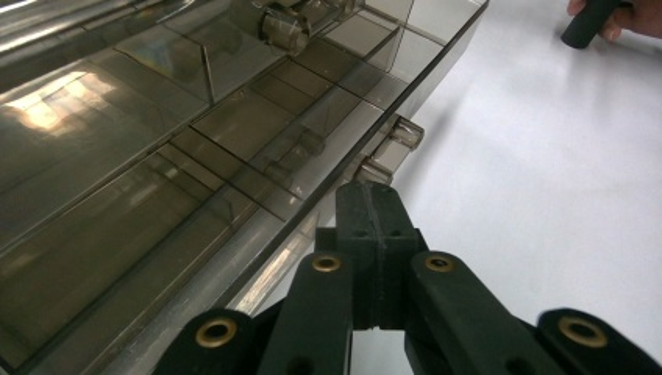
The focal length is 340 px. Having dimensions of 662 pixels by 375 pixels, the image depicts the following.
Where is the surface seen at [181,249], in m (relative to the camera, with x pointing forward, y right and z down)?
(0.119, -0.053, 0.022)

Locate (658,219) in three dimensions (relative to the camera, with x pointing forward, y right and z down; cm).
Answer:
(19.5, 18.9, 1.8)

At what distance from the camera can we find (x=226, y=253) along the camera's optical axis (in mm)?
126

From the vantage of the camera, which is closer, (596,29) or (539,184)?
(539,184)

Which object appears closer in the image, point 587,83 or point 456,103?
point 456,103

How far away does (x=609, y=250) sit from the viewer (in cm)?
17.6

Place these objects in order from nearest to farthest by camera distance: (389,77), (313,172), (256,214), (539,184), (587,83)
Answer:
(256,214) < (313,172) < (539,184) < (389,77) < (587,83)

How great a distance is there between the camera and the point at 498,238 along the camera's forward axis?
16.8 cm

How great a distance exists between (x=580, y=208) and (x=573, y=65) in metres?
0.160

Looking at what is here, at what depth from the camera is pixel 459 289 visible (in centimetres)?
6.2

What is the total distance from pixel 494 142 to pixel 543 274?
0.274 feet

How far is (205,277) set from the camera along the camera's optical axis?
117 millimetres

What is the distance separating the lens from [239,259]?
12.7 cm

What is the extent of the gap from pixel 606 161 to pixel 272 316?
0.807 ft

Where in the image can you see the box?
[157, 157]

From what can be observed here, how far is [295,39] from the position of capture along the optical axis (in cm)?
9.0

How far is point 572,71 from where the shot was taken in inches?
10.84

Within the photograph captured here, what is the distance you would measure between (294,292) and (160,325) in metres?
0.061

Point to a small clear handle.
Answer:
(394, 146)
